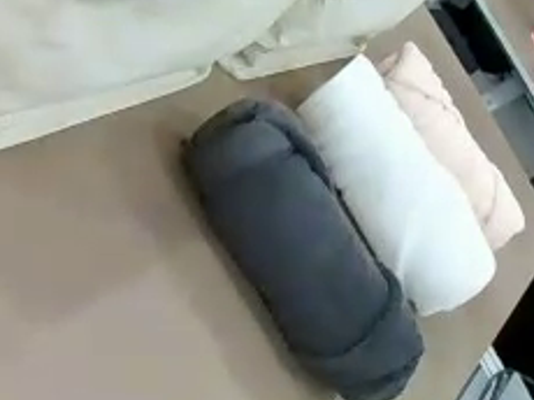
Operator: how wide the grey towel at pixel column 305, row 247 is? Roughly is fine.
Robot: 8 centimetres
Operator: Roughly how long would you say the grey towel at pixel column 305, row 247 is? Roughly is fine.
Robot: 21 centimetres
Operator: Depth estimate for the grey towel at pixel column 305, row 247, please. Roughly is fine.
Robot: 51 centimetres
